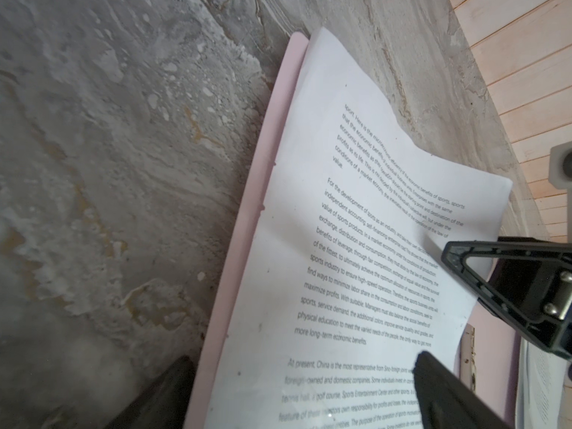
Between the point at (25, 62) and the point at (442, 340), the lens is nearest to the point at (25, 62).
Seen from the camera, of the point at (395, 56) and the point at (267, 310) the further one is the point at (395, 56).
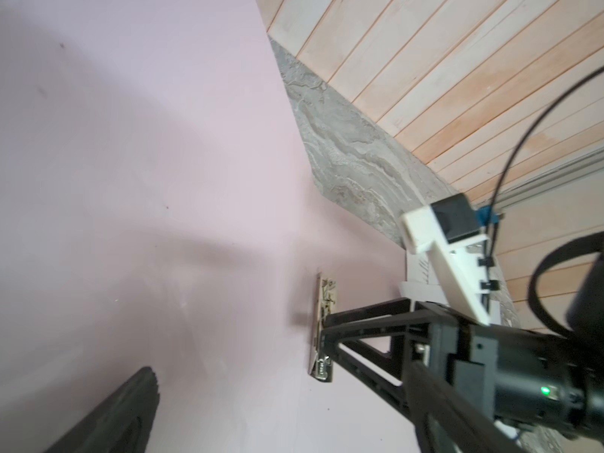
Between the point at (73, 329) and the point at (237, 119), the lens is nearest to the point at (73, 329).
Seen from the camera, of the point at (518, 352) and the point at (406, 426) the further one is the point at (406, 426).
